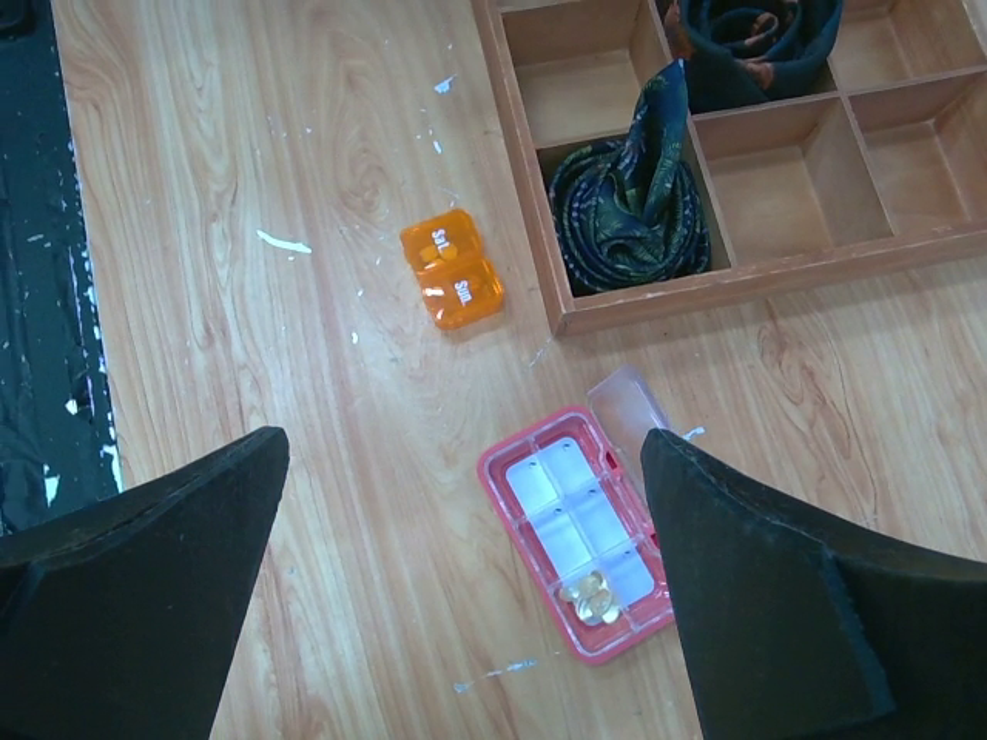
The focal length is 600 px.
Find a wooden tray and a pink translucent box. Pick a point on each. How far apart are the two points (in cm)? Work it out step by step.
Wooden tray: at (848, 181), depth ≈ 31.8 cm
Pink translucent box: at (563, 481), depth ≈ 31.1 cm
Offset in the image plane ≈ 22.1 cm
Depth offset = 31.8 − 31.1 = 0.7 cm
Distance = √(offset in the image plane² + depth offset²) = √(22.1² + 0.7²) = 22.1 cm
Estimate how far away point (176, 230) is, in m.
0.345
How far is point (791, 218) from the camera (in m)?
0.344
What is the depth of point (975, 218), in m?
0.341
